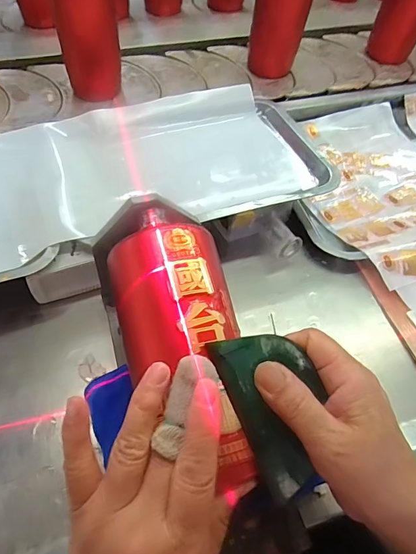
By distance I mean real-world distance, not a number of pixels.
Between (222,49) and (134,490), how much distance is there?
0.70m

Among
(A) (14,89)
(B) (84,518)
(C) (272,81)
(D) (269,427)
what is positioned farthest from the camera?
(C) (272,81)

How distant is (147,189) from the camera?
0.43 meters

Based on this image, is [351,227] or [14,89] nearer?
[351,227]

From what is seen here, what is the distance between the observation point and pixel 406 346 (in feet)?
1.28

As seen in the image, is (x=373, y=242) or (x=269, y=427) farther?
(x=373, y=242)

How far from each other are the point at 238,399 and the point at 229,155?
12.79 inches

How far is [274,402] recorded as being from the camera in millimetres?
231

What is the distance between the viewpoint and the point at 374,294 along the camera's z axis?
425 mm

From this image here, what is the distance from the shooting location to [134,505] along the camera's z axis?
0.20 metres

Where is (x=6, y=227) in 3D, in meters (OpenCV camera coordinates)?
(-0.207, -0.051, 0.382)

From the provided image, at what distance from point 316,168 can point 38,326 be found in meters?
0.35

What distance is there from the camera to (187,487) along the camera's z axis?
0.19 m

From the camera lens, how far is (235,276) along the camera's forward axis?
43.1cm

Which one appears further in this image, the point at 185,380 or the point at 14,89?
the point at 14,89

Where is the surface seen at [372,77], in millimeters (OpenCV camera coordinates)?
(271, -330, 634)

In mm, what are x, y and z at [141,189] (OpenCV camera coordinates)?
(-75, -99, 427)

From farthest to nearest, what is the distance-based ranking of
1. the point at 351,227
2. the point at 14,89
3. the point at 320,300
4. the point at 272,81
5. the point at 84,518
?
1. the point at 272,81
2. the point at 14,89
3. the point at 351,227
4. the point at 320,300
5. the point at 84,518

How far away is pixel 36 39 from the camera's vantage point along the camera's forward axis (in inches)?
24.50

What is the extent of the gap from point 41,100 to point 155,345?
18.86 inches

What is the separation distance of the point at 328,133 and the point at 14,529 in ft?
1.93

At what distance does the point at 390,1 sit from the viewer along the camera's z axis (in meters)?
0.62

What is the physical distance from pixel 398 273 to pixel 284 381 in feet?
0.84
